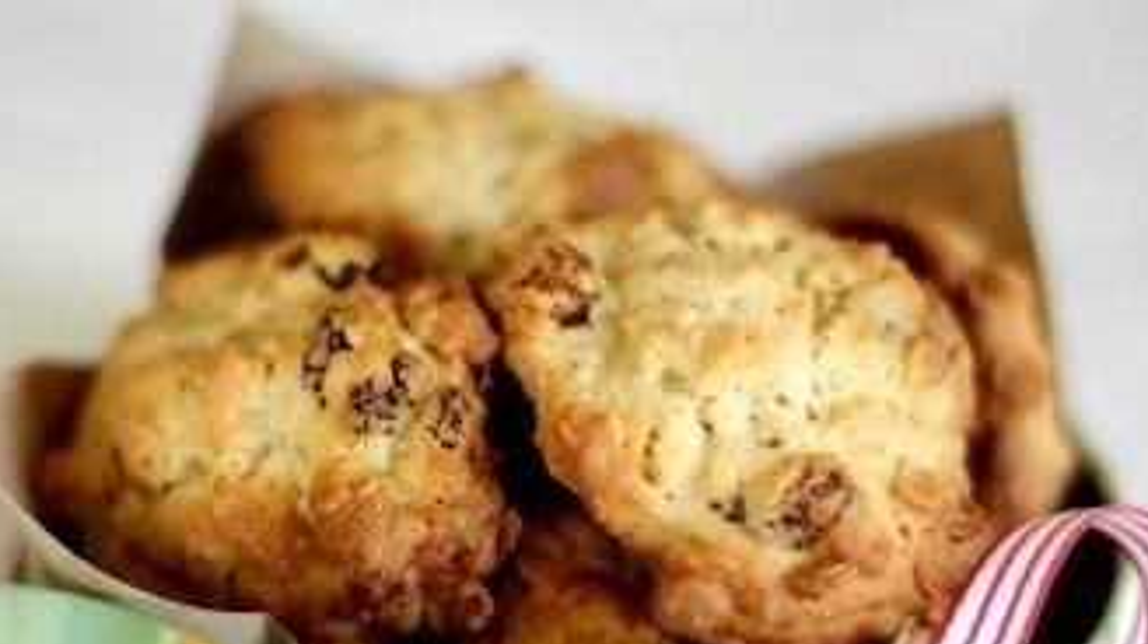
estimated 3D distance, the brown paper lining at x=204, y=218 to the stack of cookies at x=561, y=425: 9.7 cm
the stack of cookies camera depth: 41.2 cm
